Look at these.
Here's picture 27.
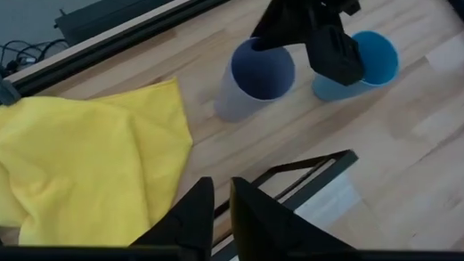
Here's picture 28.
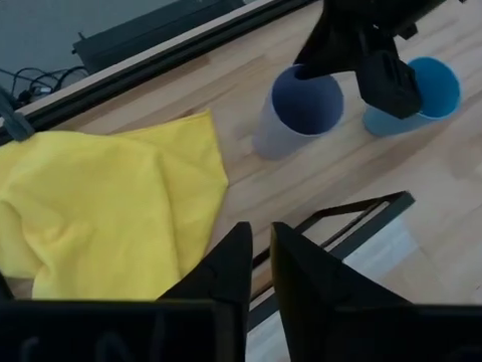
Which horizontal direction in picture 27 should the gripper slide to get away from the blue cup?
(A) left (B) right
(A) left
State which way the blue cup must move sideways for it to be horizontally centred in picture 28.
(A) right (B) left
(B) left
